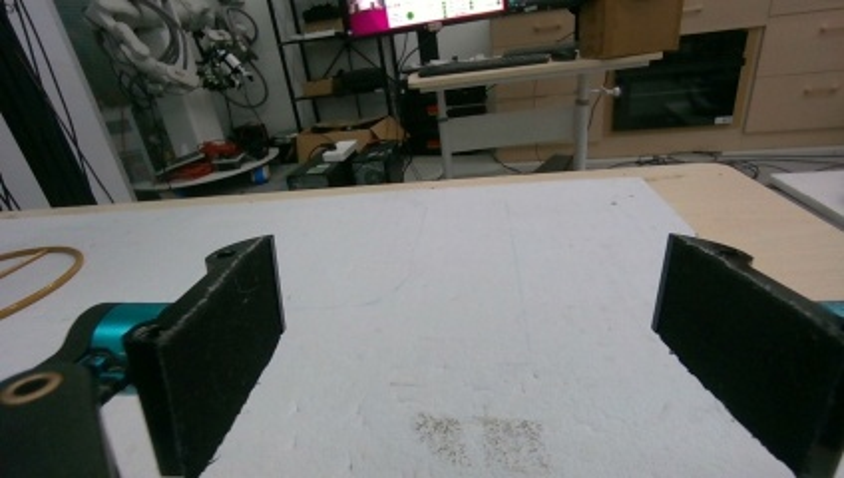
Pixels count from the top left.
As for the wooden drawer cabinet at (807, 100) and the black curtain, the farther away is the wooden drawer cabinet.
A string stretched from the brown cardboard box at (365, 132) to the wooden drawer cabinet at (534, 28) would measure 106.9 centimeters.
